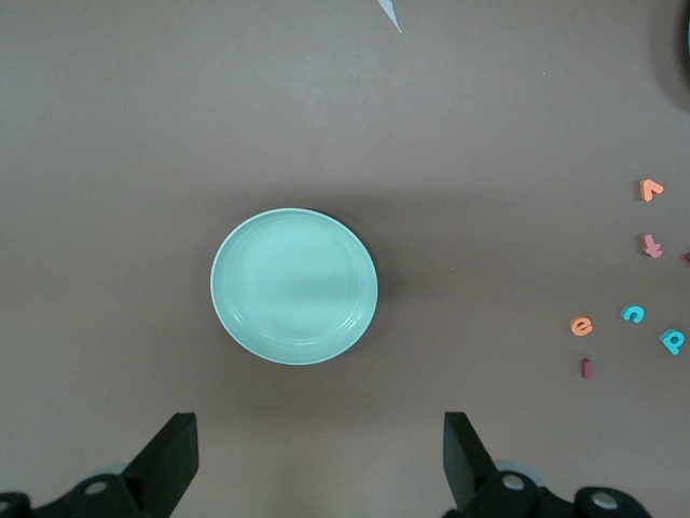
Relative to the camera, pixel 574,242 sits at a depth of 502 mm.
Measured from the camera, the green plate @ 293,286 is 512 mm away.
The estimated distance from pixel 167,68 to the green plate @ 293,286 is 277 mm.
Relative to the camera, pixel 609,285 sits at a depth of 519 mm.
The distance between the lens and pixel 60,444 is 586 mm.
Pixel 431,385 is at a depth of 560 mm.
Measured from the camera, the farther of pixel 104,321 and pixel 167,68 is pixel 104,321.
